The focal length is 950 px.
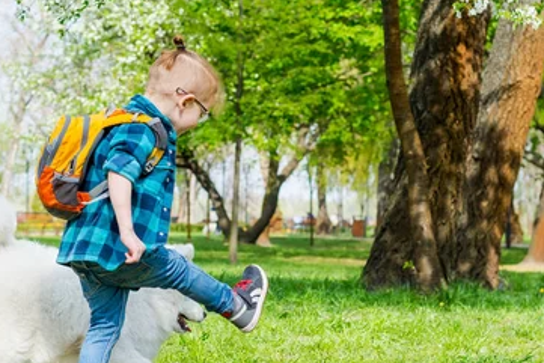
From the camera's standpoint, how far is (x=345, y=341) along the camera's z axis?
7227 mm

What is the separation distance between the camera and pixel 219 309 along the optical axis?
442cm

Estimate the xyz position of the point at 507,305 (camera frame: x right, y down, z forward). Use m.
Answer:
(2.50, 1.32, 10.21)

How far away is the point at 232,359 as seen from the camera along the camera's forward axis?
6.27m

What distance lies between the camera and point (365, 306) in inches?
372

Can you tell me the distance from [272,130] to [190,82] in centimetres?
1850

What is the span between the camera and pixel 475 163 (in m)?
13.5

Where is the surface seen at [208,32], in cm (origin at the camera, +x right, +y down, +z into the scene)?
(-140, -329, 2090)

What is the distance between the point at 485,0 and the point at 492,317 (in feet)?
9.68

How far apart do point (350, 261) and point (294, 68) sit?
16.6 feet

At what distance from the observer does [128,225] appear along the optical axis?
13.1ft

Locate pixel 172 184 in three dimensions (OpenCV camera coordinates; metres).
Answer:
(-0.45, 0.01, 4.30)

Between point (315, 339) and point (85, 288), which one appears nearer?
point (85, 288)

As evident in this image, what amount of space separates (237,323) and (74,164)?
1076mm

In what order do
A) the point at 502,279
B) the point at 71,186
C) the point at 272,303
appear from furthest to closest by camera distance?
the point at 502,279
the point at 272,303
the point at 71,186

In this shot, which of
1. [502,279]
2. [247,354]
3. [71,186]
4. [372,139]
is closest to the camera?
[71,186]

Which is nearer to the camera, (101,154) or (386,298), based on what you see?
(101,154)

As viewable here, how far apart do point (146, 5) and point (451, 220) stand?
48.6 ft

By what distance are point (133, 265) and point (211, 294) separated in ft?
1.45

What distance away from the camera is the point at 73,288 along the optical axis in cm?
448

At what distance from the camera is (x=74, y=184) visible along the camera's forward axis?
414cm

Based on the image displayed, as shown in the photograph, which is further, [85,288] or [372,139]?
[372,139]

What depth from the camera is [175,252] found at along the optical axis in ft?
14.7
